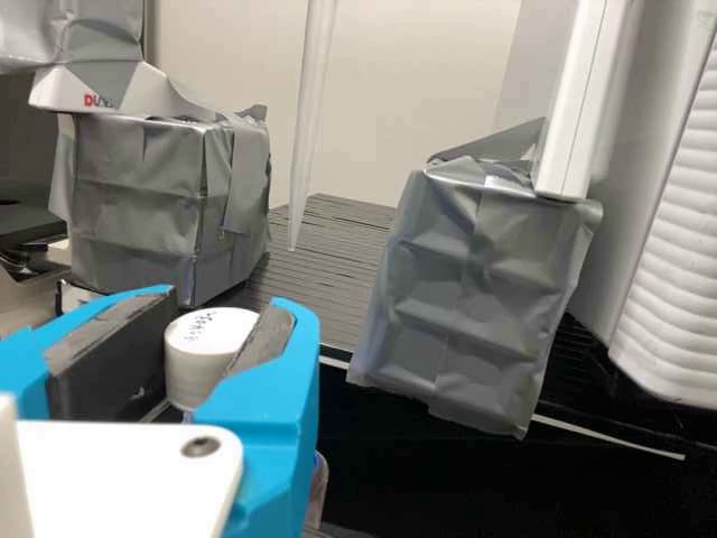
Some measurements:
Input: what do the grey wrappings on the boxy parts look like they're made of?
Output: silver-grey tape, like duct tape
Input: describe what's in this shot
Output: A gripper with blue jaws and dark pads holds something with a round white lid, with boxy parts wrapped in grey tape and a clear tapered tip hanging down behind it.
Input: Quick sanity check: the small white cap near (207, 356) more than 11 inches out from the camera? (yes/no)
Output: no
Input: Could you work out the distance between pixel (115, 197) and the small white cap near (207, 356)? No need to be exact. Use a full sentence.
Output: The direct distance between pixel (115, 197) and the small white cap near (207, 356) works out to 9 inches.
Input: Estimate, in the real 3D scene, the distance from pixel (558, 368) to pixel (331, 307). No need to be exact. Use a full sentence.
Output: From pixel (558, 368) to pixel (331, 307) it is 6 inches.
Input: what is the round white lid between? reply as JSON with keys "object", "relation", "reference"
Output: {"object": "round white lid", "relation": "between", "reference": "blue gripper jaws"}
Input: For my depth test, please say which of pixel (213, 360) and pixel (331, 307) is the farther object. Use a full sentence.
Output: Of pixel (213, 360) and pixel (331, 307), the more distant from the viewpoint is pixel (331, 307).
